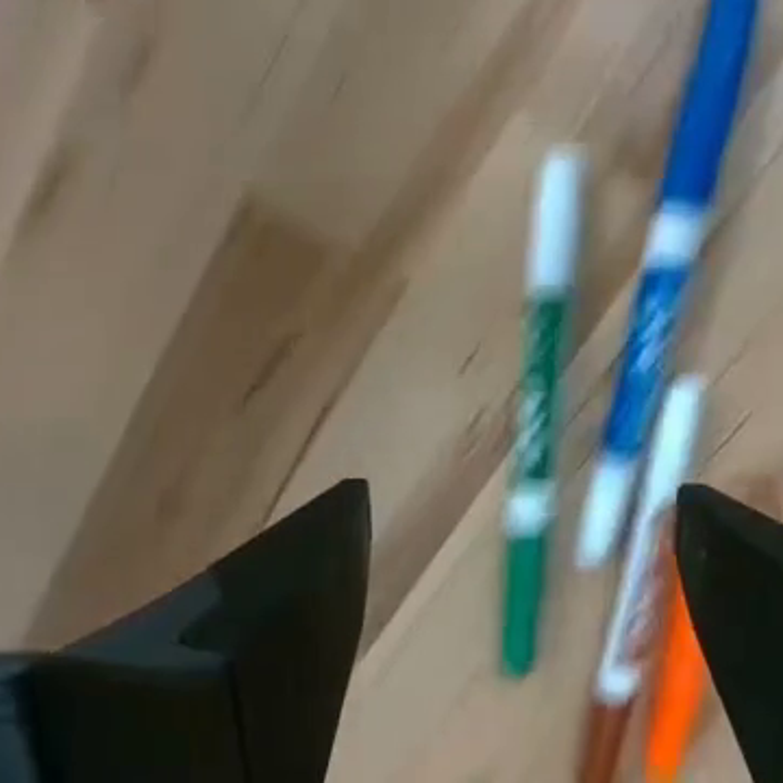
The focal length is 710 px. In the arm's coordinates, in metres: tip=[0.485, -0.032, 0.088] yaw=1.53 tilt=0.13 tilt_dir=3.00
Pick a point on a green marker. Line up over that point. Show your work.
Green marker: pixel (531, 414)
Spot straight below the gripper: (513, 419)
Offset right in the image: about 0.004 m
Offset up in the image: about 0.002 m
Image right, in the arm's axes = (cos(yaw), sin(yaw)) = (cos(1.53), sin(1.53)) = (0.041, 0.999)
Image up, in the arm's axes = (-sin(yaw), cos(yaw)) = (-0.999, 0.041)
Move = offset right * image right + offset up * image up = 0.004 * (0.041, 0.999) + 0.002 * (-0.999, 0.041) = (-0.002, 0.004) m
Target = tip + move = (0.485, -0.032) + (-0.002, 0.004) = (0.483, -0.028) m
Distance to move = sqrt((-0.002)^2 + 0.004^2) = 0.004 m
Lined up before moving (within 0.02 m)? 0.004 < 0.02, so yes
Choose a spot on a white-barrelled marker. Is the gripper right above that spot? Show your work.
White-barrelled marker: pixel (642, 553)
Spot straight below the gripper: (513, 419)
Offset right in the image: about 0.034 m
Offset up in the image: about -0.037 m
Image right, in the arm's axes = (cos(yaw), sin(yaw)) = (cos(1.53), sin(1.53)) = (0.041, 0.999)
Image up, in the arm's axes = (-sin(yaw), cos(yaw)) = (-0.999, 0.041)
Move = offset right * image right + offset up * image up = 0.034 * (0.041, 0.999) + (-0.037) * (-0.999, 0.041) = (0.038, 0.032) m
Target = tip + move = (0.485, -0.032) + (0.038, 0.032) = (0.523, 0.000) m
Distance to move = sqrt(0.038^2 + 0.032^2) = 0.050 m
Lined up (within 0.02 m)? 0.050 >= 0.02, so no
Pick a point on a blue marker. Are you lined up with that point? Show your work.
Blue marker: pixel (675, 218)
Spot straight below the gripper: (513, 419)
Offset right in the image: about 0.034 m
Offset up in the image: about 0.046 m
Image right, in the arm's axes = (cos(yaw), sin(yaw)) = (cos(1.53), sin(1.53)) = (0.041, 0.999)
Image up, in the arm's axes = (-sin(yaw), cos(yaw)) = (-0.999, 0.041)
Move = offset right * image right + offset up * image up = 0.034 * (0.041, 0.999) + 0.046 * (-0.999, 0.041) = (-0.045, 0.036) m
Target = tip + move = (0.485, -0.032) + (-0.045, 0.036) = (0.440, 0.004) m
Distance to move = sqrt((-0.045)^2 + 0.036^2) = 0.058 m
Lined up (within 0.02 m)? 0.058 >= 0.02, so no
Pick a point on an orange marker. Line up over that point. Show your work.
Orange marker: pixel (668, 701)
Spot straight below the gripper: (513, 419)
Offset right in the image: about 0.044 m
Offset up in the image: about -0.083 m
Image right, in the arm's axes = (cos(yaw), sin(yaw)) = (cos(1.53), sin(1.53)) = (0.041, 0.999)
Image up, in the arm's axes = (-sin(yaw), cos(yaw)) = (-0.999, 0.041)
Move = offset right * image right + offset up * image up = 0.044 * (0.041, 0.999) + (-0.083) * (-0.999, 0.041) = (0.085, 0.041) m
Target = tip + move = (0.485, -0.032) + (0.085, 0.041) = (0.570, 0.009) m
Distance to move = sqrt(0.085^2 + 0.041^2) = 0.094 m
Lined up before moving (within 0.02 m)? 0.094 >= 0.02, so no
